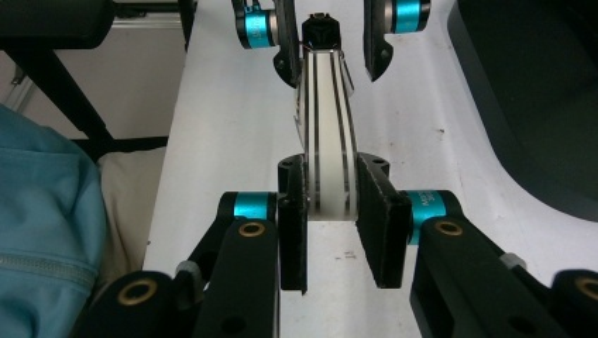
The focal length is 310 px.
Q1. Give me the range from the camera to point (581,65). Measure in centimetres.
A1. 31.3 cm, roughly.

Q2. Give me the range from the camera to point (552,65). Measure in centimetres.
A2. 31.5 cm, roughly.

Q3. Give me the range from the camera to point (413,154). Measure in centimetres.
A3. 27.7 cm, roughly.

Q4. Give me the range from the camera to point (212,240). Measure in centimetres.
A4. 7.6 cm, roughly.

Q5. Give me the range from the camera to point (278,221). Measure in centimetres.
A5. 7.7 cm, roughly.

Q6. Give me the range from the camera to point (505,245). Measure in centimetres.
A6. 23.5 cm, roughly.

